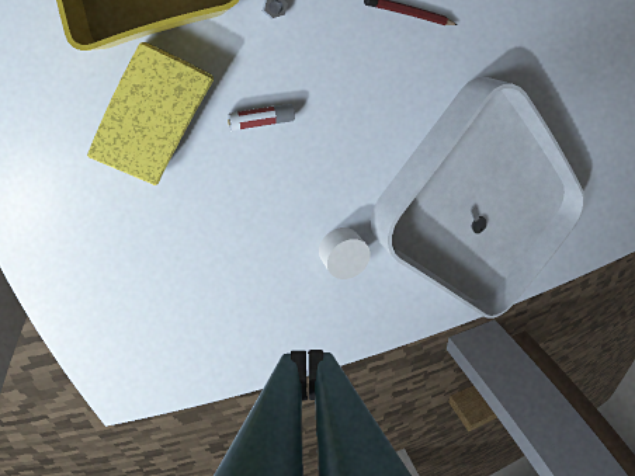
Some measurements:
<question>If you measured straight from the pencil at (x=408, y=10) to the cylinder at (x=344, y=253) with a ruler, what would you get (metres)? Answer in JSON.</question>
<answer>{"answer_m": 0.224}</answer>
<question>Between the tray at (x=488, y=180) and the key at (x=478, y=222), what's the distance (metres)? Answer in JSON.</question>
<answer>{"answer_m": 0.050}</answer>
<question>Please identify which of the pencil at (x=408, y=10) and the key at (x=478, y=222) is nearest the camera. Answer in JSON.</question>
<answer>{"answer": "pencil"}</answer>
<question>Please tell me the depth of the battery at (x=262, y=117) as seen from the camera. Measure in metres. Answer in JSON.</question>
<answer>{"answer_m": 0.287}</answer>
